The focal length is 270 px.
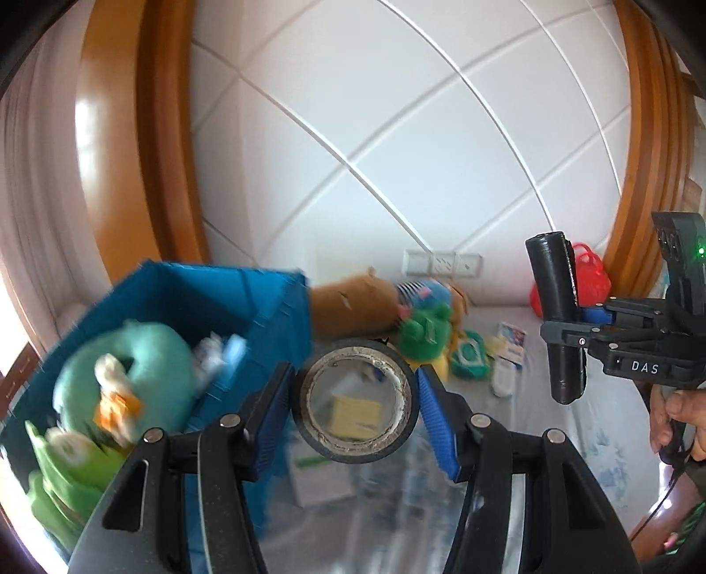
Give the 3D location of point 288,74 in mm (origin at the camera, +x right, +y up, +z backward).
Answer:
(-168, 593, -529)

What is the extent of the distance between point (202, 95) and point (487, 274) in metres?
1.09

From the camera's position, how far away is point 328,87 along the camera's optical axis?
1.828 ft

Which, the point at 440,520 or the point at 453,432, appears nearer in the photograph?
the point at 453,432

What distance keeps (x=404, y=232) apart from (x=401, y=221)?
0.114 feet

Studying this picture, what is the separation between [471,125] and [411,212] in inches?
12.87

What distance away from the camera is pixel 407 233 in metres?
0.80

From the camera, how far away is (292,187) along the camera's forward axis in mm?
721

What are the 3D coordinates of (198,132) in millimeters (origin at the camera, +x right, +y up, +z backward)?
(-450, 487, -600)

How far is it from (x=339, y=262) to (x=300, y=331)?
1.523 ft

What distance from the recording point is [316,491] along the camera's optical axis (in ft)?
1.33

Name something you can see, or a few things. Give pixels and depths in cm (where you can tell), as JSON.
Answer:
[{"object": "white leaflet", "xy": [318, 477], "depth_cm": 42.8}, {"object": "black tape roll", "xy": [397, 424], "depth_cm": 10.6}, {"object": "mint plush", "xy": [132, 374], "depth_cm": 28.2}, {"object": "yellow card", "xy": [353, 411]}, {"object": "open blue bin", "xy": [230, 305], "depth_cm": 52.8}]

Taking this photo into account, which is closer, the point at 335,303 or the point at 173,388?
the point at 173,388

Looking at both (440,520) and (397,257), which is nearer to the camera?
(440,520)

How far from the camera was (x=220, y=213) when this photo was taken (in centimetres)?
75.3

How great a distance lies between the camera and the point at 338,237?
81.2 cm

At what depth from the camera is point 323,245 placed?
824 millimetres

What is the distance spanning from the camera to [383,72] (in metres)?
0.53
